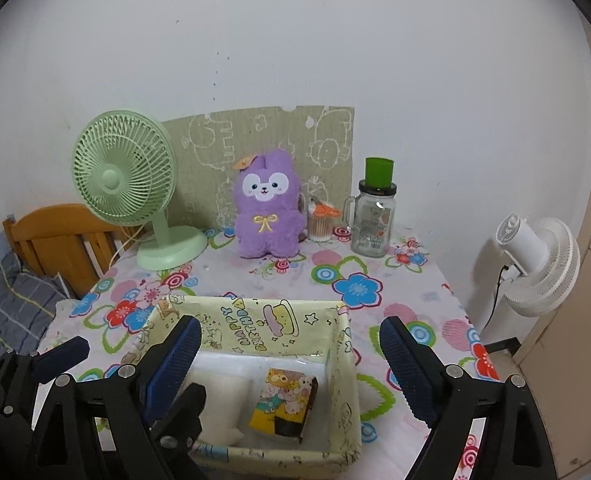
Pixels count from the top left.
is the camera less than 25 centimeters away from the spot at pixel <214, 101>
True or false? false
